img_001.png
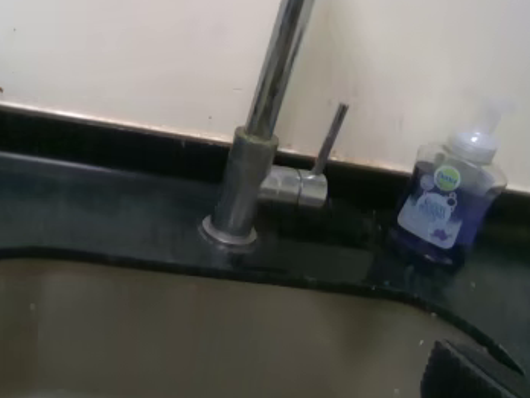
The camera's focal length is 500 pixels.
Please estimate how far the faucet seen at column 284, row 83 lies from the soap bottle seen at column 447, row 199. 19.0 cm
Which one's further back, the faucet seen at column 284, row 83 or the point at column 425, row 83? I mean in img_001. the point at column 425, row 83
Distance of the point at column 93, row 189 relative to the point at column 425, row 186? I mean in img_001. 29.7 cm
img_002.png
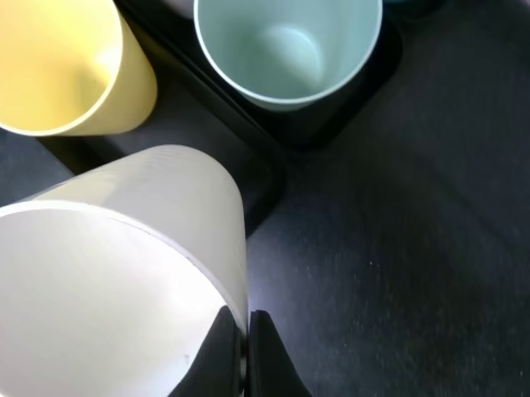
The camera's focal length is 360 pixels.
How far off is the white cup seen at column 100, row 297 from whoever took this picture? 11.9 cm
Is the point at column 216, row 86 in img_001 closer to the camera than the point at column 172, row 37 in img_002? no
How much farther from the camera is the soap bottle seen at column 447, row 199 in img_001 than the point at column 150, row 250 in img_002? 33.0 cm
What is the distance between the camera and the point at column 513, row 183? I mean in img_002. 22.7 cm
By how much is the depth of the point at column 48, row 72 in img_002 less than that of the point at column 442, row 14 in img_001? 29.8 cm
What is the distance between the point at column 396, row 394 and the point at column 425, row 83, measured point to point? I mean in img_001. 29.3 cm
